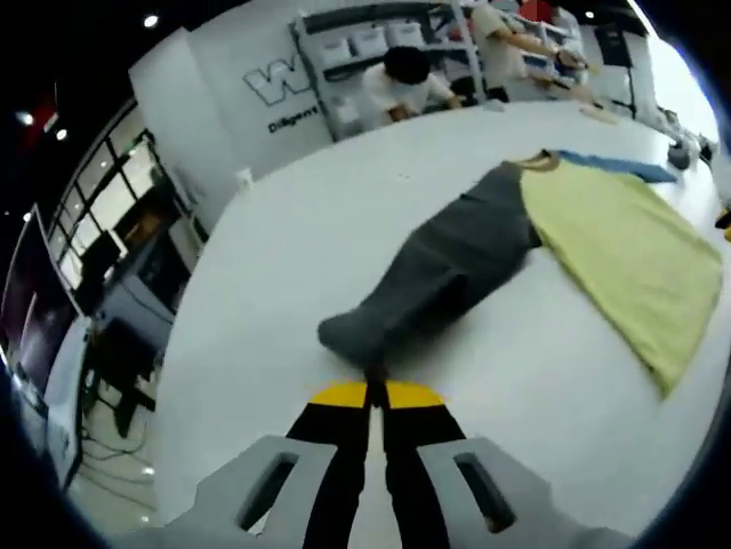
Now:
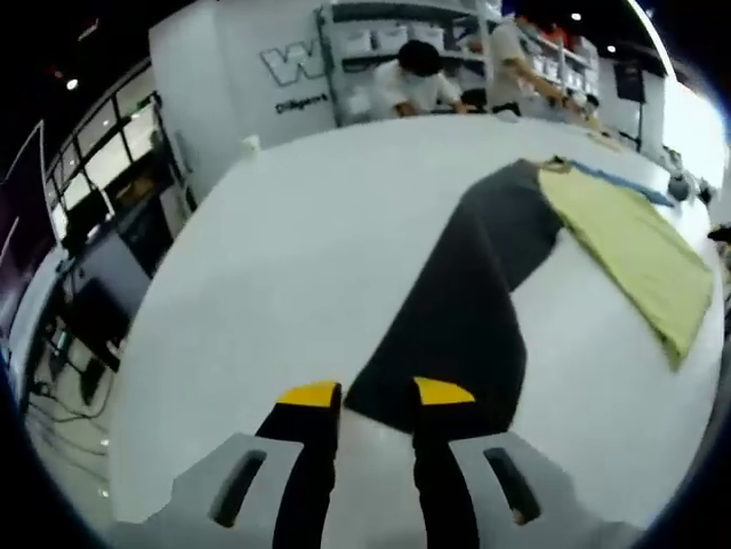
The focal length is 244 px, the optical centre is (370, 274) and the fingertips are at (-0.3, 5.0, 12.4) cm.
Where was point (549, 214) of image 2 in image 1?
[530, 232]
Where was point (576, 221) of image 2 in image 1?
[555, 238]
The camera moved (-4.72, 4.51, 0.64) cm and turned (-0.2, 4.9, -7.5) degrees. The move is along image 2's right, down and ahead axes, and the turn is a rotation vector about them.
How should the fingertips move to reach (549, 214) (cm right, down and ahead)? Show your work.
Same point in image 1: (530, 232)
Lens distortion: too large to triangulate
Depth ≈ 21.1 cm
Right of the camera ≈ 19.9 cm
Down from the camera ≈ -6.7 cm
Offset = (right, down, depth) − fingertips = (19.9, -6.7, 21.1) − (-0.3, 5.0, 12.4) = (20.2, -11.7, 8.7) cm
Between the fingers? no
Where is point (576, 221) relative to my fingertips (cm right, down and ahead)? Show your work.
Same point in image 1: (555, 238)
Lens distortion: too large to triangulate
Depth ≈ 19.6 cm
Right of the camera ≈ 23.1 cm
Down from the camera ≈ -6.0 cm
Offset = (right, down, depth) − fingertips = (23.1, -6.0, 19.6) − (-0.3, 5.0, 12.4) = (23.4, -11.0, 7.2) cm
Between the fingers? no
